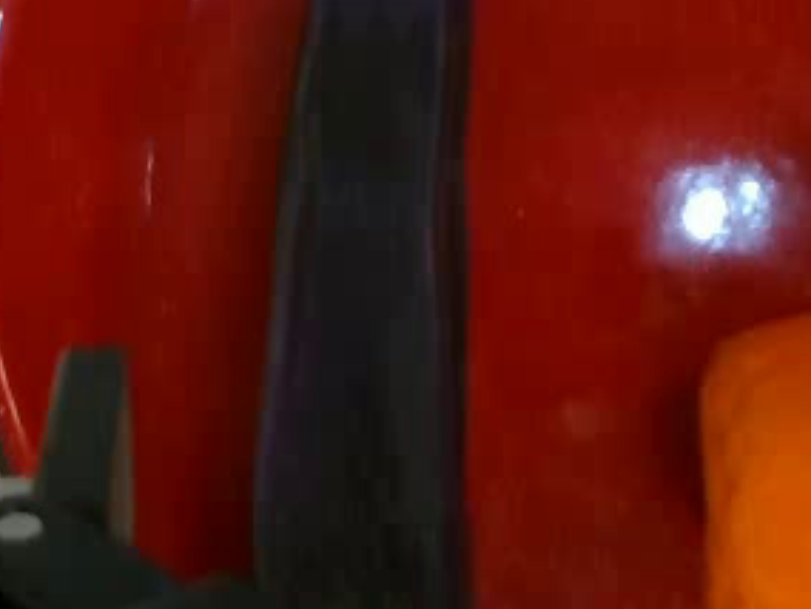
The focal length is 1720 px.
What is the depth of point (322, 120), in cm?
31.1
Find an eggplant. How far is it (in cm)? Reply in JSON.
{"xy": [371, 263], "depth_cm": 30.6}
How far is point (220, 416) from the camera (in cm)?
34.6
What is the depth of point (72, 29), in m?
0.34
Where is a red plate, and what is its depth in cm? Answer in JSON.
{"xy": [129, 149], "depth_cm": 35.0}
